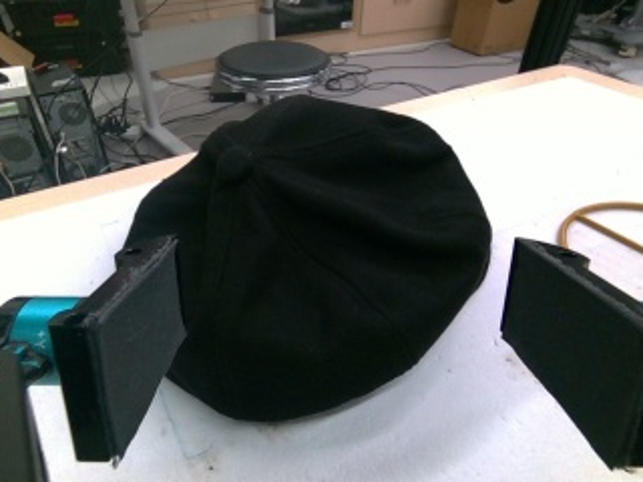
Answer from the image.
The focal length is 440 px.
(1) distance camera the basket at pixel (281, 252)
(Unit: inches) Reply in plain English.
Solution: This photo doesn't show any basket.
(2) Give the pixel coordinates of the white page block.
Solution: I'd need a view that shows the white page block, and this one doesn't.
